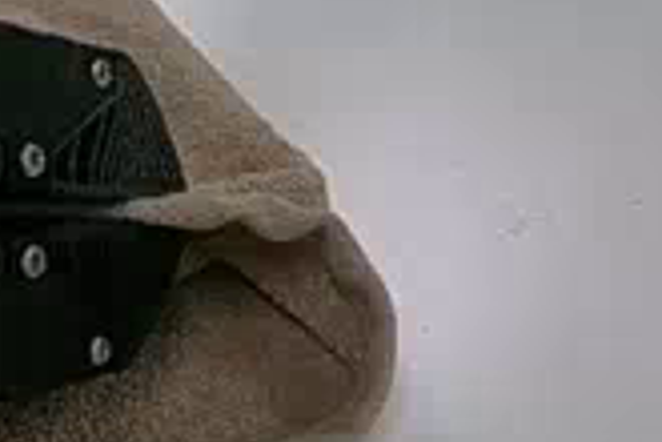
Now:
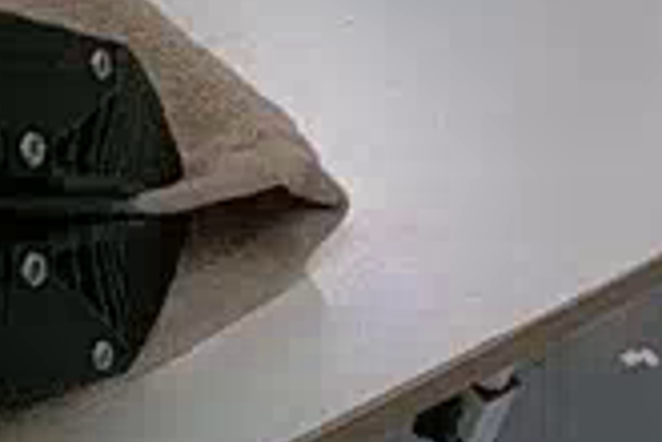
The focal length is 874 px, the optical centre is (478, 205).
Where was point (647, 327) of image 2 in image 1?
out of view
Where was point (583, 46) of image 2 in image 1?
out of view
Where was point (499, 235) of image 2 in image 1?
out of view
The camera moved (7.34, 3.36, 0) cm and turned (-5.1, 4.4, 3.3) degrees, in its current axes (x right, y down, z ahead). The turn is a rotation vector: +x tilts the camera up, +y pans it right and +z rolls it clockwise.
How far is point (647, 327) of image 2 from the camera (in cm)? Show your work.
In image 1: out of view, so can't triangulate
Depth ≈ 148.7 cm
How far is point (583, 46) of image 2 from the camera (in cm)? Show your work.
In image 1: out of view, so can't triangulate
Depth ≈ 34.0 cm
